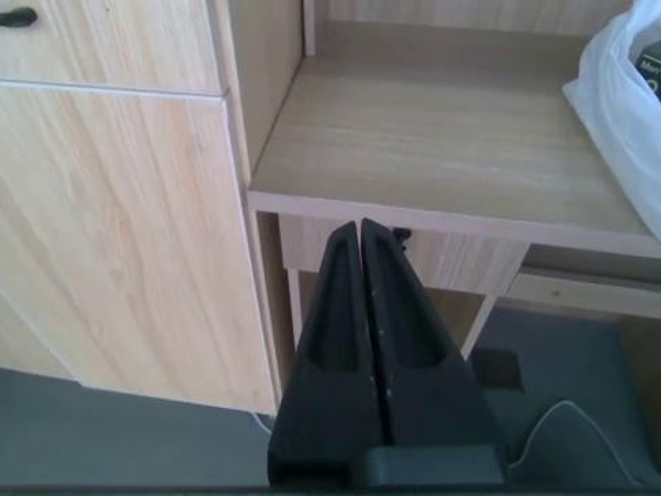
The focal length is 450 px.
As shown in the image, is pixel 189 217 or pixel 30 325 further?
pixel 30 325

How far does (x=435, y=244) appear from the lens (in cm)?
54.6

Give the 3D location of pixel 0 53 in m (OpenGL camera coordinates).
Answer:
(-0.307, 0.181, -0.413)

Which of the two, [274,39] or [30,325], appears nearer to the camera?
[274,39]

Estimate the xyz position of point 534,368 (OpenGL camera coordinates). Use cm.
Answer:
(51.7, -30.5, -115.1)

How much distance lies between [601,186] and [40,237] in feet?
2.309

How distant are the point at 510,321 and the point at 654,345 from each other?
1.040ft

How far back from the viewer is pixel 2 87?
0.437 m

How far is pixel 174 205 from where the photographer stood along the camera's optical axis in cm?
52.7

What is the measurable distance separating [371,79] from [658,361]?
3.134 ft

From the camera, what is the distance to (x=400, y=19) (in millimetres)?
777

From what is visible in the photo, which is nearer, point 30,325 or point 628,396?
point 30,325

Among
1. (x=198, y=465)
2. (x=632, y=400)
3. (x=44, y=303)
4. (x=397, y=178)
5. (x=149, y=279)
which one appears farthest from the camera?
(x=632, y=400)

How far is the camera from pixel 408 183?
0.522 metres

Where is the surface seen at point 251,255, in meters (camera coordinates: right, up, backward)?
(-0.100, -0.011, -0.579)

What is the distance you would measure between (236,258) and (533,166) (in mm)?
383

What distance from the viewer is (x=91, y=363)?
2.772 feet

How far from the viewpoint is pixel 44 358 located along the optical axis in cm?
87.1

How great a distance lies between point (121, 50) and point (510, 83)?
20.65 inches

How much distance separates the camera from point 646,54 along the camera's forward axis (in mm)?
540

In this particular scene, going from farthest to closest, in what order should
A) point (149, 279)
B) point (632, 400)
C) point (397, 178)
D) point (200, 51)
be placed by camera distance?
point (632, 400) > point (149, 279) > point (397, 178) > point (200, 51)

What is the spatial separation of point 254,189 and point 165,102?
0.418 ft

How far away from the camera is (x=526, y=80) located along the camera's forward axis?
0.673 m
